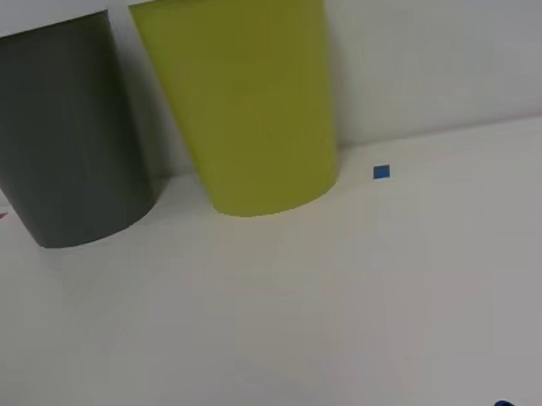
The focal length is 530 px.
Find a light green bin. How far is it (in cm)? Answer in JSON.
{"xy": [247, 93], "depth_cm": 50.7}
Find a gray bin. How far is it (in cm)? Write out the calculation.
Location: (57, 134)
Endpoints: (27, 31), (85, 243)
Apparent size = sqrt((85 - 27)^2 + (243 - 31)^2) = 220 px
True size ≈ 23.1 cm
Distance = focal length * true size / apparent size = 530 * 23.1 / 220 = 55.6 cm
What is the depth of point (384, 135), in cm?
71.1
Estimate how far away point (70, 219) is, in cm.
59.8
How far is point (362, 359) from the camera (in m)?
0.351
